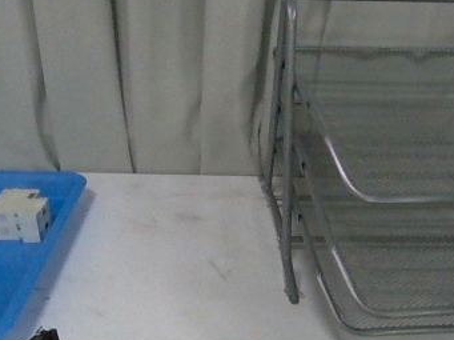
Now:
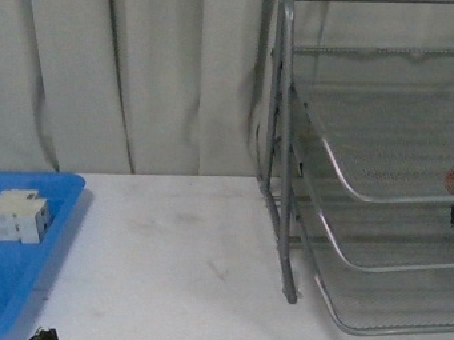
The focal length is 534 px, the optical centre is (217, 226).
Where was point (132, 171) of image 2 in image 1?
[133, 170]
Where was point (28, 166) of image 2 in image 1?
[29, 165]
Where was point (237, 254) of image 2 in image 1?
[239, 253]
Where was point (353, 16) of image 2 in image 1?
[355, 15]
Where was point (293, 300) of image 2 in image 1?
[295, 300]
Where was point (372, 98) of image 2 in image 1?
[374, 97]
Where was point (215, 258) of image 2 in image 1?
[216, 257]
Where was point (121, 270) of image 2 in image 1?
[123, 269]
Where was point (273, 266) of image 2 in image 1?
[275, 265]
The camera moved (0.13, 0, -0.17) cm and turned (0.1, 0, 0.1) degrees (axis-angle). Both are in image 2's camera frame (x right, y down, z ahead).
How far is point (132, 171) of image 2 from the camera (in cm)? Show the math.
Match in image 1: (133, 170)
Lens distortion: small
With the camera's turn undone = (133, 170) rotated by (-0.1, 0, -0.1) degrees = (133, 171)
Shift in x = 133 - 132 = 1 px, too small to triangulate
Depth by eye ≈ 74.7 cm
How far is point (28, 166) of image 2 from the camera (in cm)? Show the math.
Match in image 1: (29, 165)
Lens distortion: small
With the camera's turn undone = (29, 165) rotated by (-0.1, 0, -0.1) degrees = (29, 166)
Shift in x = 29 - 28 = 1 px, too small to triangulate
Depth by eye ≈ 71.5 cm
